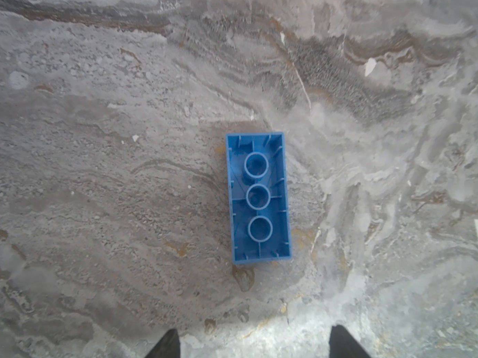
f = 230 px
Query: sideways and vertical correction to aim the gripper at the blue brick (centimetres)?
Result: right 0.2; up 3.4
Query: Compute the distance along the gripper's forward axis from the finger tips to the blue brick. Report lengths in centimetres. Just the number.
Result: 5.3
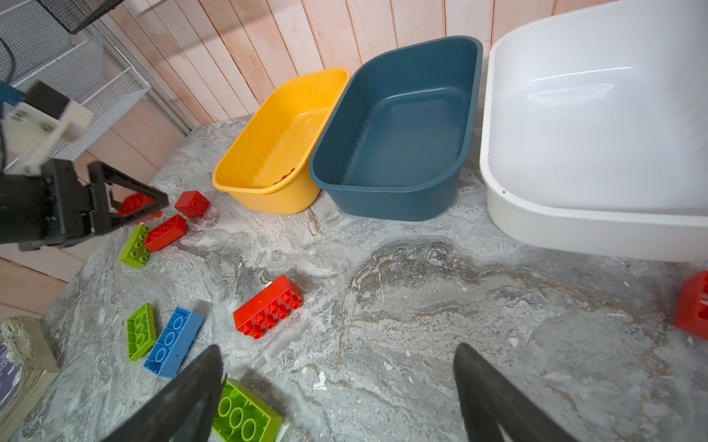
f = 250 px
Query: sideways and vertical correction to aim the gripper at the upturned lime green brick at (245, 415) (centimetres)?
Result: left 8.1; down 14.6
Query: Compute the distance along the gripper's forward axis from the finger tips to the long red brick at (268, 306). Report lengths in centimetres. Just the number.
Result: 12.5
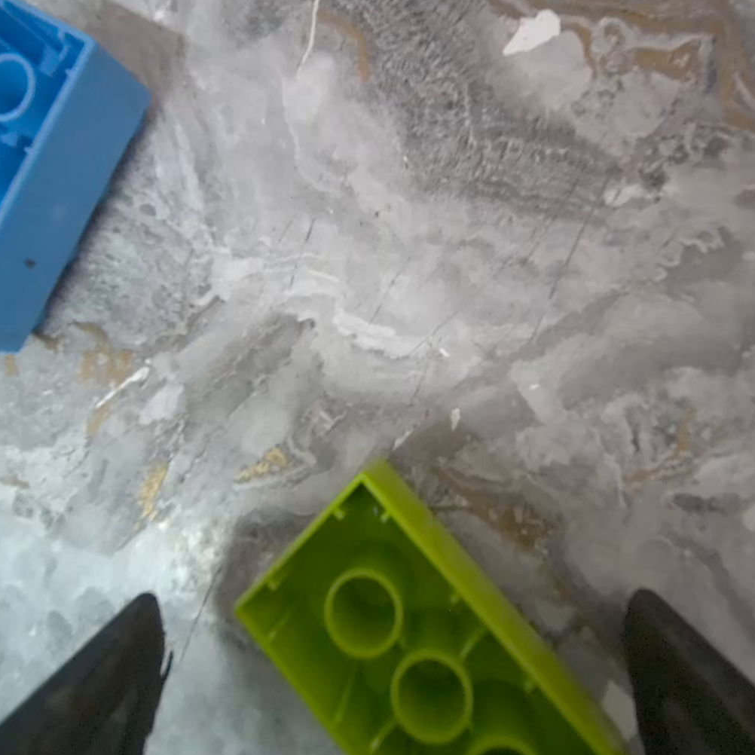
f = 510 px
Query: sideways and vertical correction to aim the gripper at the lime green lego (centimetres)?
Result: right 0.6; down 0.2
